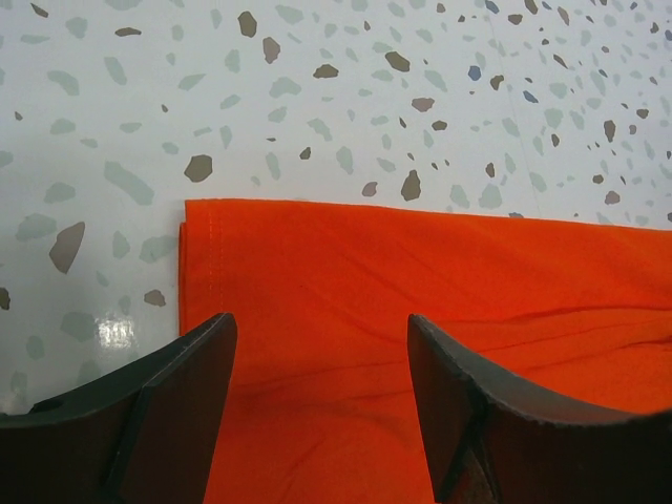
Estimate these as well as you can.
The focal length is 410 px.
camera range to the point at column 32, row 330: 7.6 in
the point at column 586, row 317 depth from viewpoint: 11.7 in
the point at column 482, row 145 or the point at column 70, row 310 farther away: the point at column 482, row 145
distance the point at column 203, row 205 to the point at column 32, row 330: 4.0 in
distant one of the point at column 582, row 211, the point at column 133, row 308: the point at column 582, row 211
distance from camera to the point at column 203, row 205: 9.1 in
